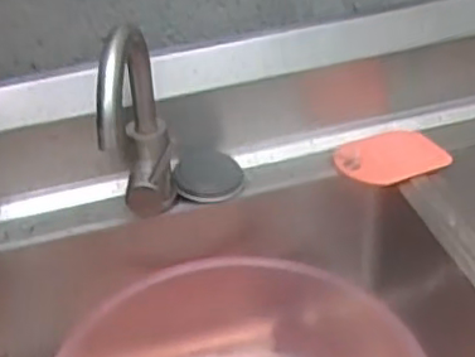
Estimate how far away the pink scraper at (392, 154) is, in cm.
89.1
